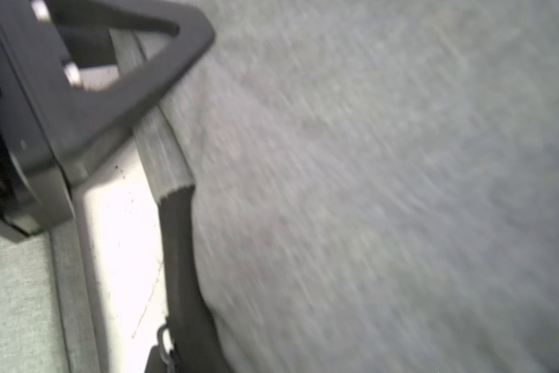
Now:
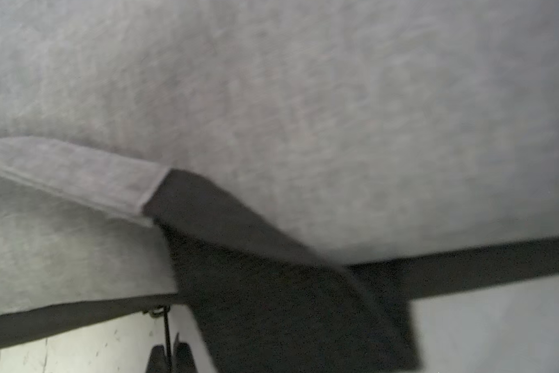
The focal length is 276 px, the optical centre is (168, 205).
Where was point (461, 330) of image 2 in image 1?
out of view
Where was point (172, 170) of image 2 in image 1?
moved
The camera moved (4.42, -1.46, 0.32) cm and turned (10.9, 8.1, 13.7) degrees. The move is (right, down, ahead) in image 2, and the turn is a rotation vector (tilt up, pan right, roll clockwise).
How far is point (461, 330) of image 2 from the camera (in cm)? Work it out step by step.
Same point in image 1: out of view, so can't triangulate
Depth ≈ 8.7 cm
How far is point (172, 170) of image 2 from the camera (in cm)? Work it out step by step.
Same point in image 1: it moved, so can't triangulate
Depth ≈ 7.3 cm
